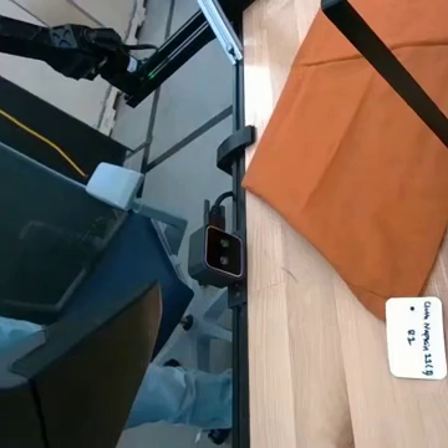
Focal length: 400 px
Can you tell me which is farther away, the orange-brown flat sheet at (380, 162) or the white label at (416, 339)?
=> The orange-brown flat sheet lies farther out.
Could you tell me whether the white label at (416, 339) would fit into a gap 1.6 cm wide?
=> No.
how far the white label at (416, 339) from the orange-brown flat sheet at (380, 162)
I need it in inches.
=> My estimate is 5.6 in.
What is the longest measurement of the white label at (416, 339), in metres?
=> Looks like 0.049 m.
